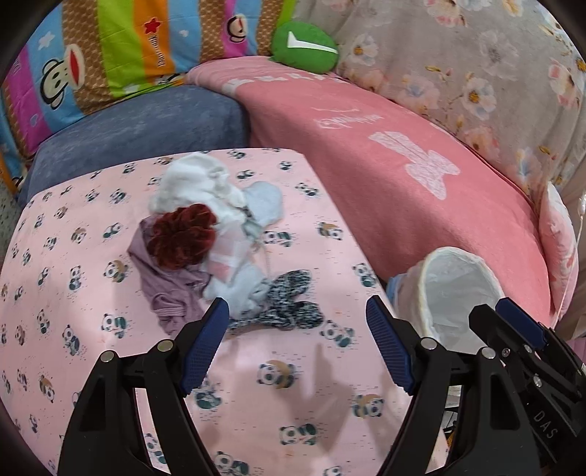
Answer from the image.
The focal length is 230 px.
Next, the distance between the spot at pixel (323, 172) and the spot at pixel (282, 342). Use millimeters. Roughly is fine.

384 mm

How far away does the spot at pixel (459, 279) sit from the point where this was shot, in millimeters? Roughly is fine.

350 mm

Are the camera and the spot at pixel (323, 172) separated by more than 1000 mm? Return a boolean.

false

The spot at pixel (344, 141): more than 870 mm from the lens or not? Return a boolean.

false

